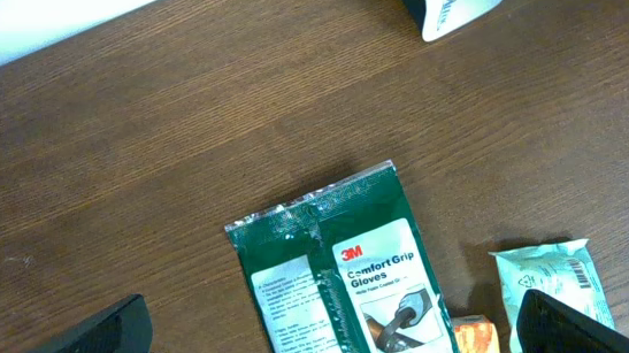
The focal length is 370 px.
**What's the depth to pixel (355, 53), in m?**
It's roughly 0.328 meters from the lens.

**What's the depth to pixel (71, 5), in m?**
It's roughly 0.323 meters from the lens.

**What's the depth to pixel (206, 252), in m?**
It's roughly 0.309 meters from the lens.

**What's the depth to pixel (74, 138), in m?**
It's roughly 0.331 meters from the lens.

